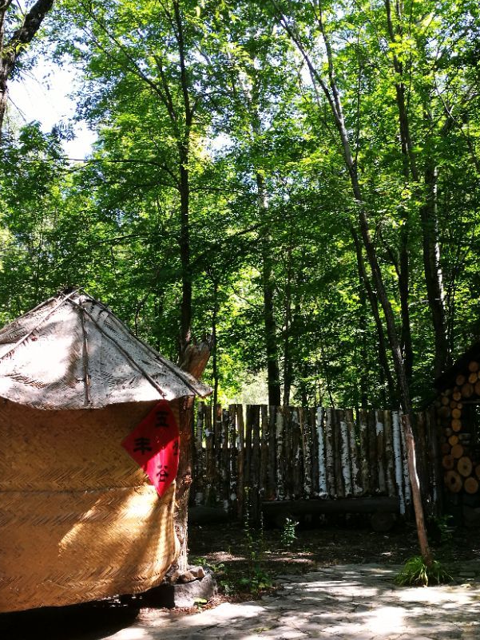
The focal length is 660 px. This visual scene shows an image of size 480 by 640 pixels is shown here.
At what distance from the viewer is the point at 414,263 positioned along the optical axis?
13892 millimetres

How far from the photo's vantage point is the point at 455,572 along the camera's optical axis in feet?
22.0

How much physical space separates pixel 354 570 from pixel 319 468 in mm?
2668

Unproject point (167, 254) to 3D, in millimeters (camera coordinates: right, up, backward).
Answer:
(-1205, 1084, -11200)

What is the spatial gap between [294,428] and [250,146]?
5.11 meters

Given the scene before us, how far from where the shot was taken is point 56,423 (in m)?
4.70

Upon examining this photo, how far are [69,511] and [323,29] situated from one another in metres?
6.25

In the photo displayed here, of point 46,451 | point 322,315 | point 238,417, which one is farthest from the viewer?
point 322,315

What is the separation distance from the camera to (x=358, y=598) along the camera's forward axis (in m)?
5.79

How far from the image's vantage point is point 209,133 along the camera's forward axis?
37.9ft

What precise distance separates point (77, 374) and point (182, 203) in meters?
7.00

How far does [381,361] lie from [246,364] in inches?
141

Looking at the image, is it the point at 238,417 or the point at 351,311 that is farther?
the point at 351,311

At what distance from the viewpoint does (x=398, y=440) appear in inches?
385

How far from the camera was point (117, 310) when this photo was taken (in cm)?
1246

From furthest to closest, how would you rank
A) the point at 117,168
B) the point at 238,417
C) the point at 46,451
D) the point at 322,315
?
the point at 322,315 > the point at 117,168 > the point at 238,417 > the point at 46,451

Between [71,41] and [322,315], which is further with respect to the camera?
[322,315]

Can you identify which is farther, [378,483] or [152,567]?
[378,483]

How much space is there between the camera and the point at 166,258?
36.7 ft

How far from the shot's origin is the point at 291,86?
12.5m

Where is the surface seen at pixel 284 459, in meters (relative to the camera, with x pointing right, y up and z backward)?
(0.66, -2.04, -9.65)

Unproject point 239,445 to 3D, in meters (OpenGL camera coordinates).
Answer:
(-0.01, -1.84, -9.66)

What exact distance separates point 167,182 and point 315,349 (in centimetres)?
481
